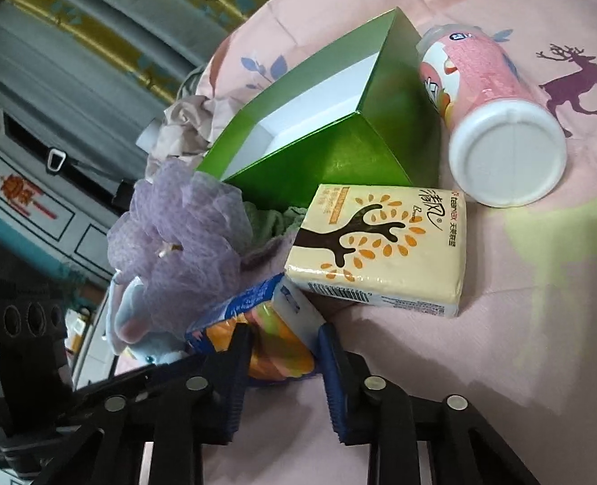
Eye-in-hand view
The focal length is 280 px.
> How much distance separates the camera from pixel 125,128? Answer in centimeters.
about 121.8 cm
> At which pixel can you see the green box, and how far away, in centimeters? Not visible? Then just say "can't see it".
331,149, 11.9 cm
> Where in the image do you see the pink canister, and how far from the camera (in centimeters)? Not visible? Then just say "can't see it".
493,119, 7.4 cm
> Give me the range from the camera to pixel 274,410. Answer in centimeters.
about 13.0 cm
